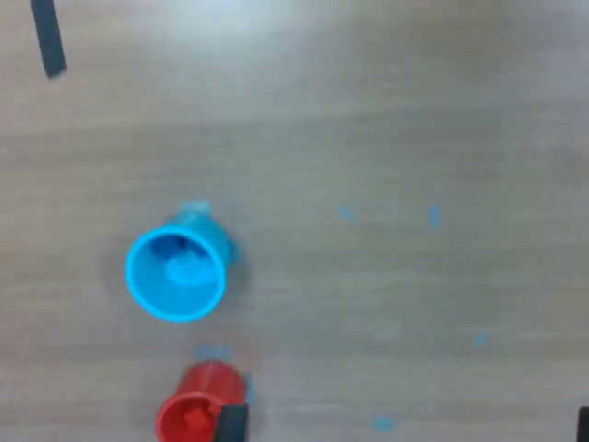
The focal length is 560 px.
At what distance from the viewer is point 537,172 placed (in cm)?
56.2

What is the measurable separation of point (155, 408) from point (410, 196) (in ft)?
1.323

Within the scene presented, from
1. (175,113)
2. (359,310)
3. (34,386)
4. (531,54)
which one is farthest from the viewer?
(34,386)

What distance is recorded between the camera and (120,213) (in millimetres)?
612

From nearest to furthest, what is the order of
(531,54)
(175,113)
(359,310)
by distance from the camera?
(531,54) → (175,113) → (359,310)

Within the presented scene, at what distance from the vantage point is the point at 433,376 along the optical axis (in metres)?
0.650

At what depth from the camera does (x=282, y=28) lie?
53.3 cm

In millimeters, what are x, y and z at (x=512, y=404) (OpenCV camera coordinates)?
(252, 209, 655)

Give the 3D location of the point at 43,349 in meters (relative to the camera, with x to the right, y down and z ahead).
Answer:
(-0.299, 0.152, 0.681)

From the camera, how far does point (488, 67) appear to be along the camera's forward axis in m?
0.532

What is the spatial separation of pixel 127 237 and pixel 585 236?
0.483 metres

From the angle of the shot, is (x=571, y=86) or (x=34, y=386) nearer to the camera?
(x=571, y=86)

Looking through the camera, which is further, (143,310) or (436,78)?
(143,310)

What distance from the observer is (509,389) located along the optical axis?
0.648 metres

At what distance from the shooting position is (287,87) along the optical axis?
1.812ft

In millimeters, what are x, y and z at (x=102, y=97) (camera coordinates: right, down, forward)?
(-192, -127, 571)

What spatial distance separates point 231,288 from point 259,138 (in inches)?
6.90

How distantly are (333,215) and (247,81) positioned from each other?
163 millimetres

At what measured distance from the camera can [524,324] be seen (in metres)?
0.619

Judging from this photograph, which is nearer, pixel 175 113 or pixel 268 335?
pixel 175 113

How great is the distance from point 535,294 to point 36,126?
0.552 meters

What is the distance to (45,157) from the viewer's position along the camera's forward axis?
1.960ft

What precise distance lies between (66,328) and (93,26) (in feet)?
1.128
